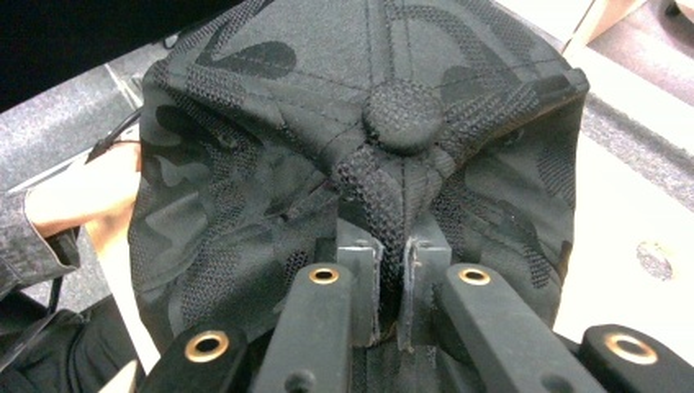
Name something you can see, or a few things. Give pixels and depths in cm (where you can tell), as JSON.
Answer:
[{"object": "cap", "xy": [270, 123]}, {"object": "top button", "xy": [401, 115], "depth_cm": 8.2}]

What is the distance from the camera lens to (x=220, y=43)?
0.301ft

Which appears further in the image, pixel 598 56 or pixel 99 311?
pixel 598 56

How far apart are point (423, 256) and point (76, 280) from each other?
1286 millimetres

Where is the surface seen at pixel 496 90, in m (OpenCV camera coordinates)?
(0.038, -0.026, 0.089)

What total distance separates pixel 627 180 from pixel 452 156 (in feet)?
1.649

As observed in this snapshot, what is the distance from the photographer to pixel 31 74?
1191 millimetres

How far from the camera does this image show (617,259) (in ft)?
1.331

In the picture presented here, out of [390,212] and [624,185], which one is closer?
[390,212]

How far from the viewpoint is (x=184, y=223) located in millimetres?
111

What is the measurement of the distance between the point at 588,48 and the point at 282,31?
5.916 ft

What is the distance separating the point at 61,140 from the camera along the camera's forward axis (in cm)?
127.6

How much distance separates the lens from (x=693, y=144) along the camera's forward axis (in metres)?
1.217

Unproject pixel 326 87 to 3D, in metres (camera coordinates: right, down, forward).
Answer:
(-0.005, -0.026, 0.087)

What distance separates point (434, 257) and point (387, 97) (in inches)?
1.51

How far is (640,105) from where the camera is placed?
1308 millimetres

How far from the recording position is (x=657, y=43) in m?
1.473

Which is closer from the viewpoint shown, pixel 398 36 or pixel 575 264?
pixel 398 36
